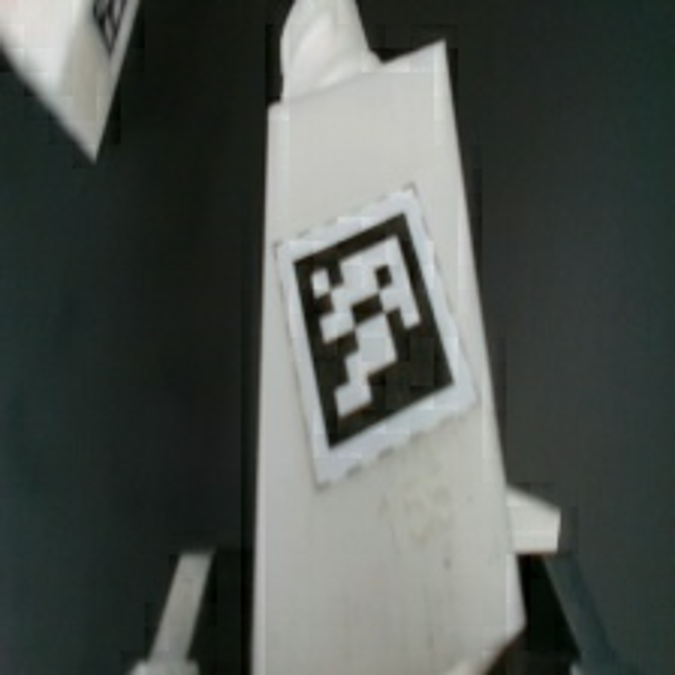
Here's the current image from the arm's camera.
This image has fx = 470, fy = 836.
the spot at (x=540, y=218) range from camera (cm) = 20.5
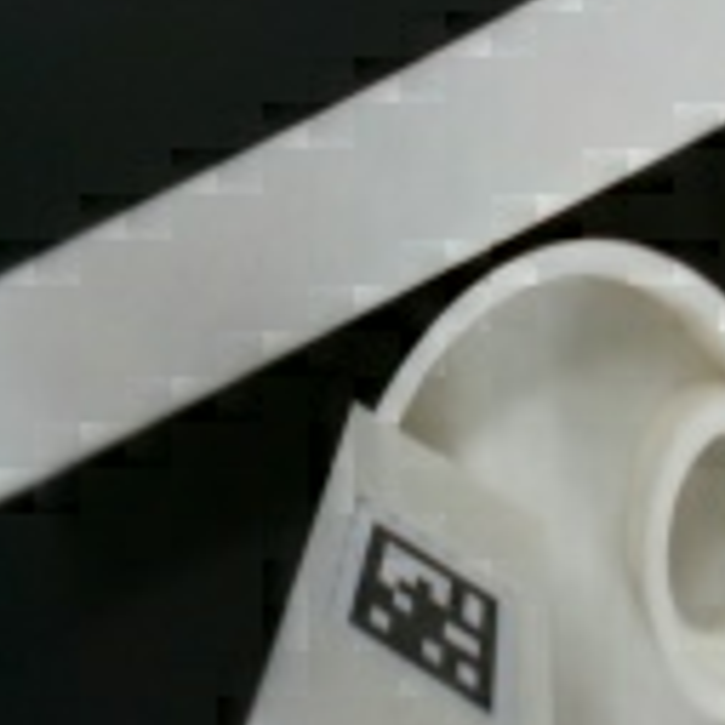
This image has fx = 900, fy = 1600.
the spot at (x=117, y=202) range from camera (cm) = 18.9
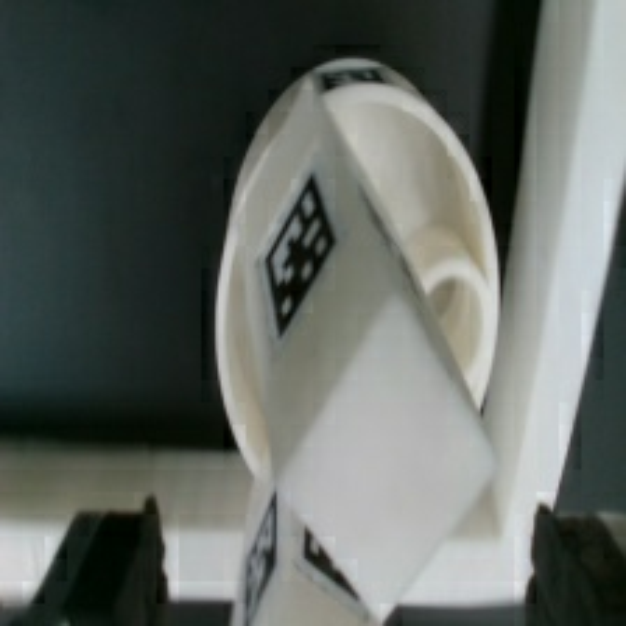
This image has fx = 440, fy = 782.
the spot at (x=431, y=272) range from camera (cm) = 15.7
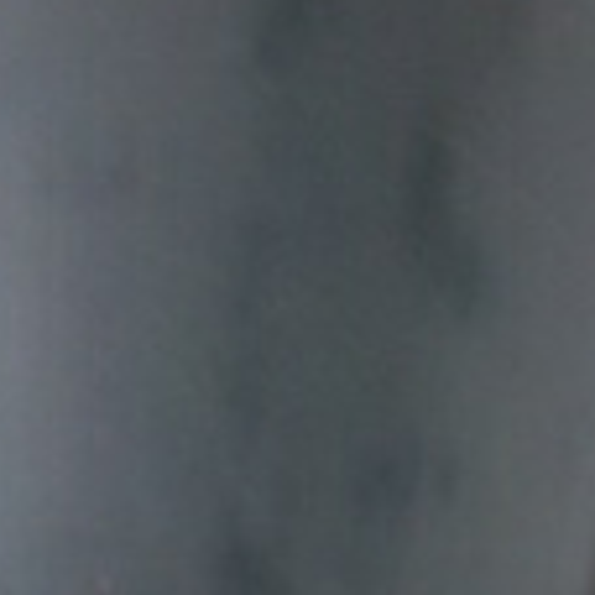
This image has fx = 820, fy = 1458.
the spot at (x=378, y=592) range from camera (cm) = 16.4
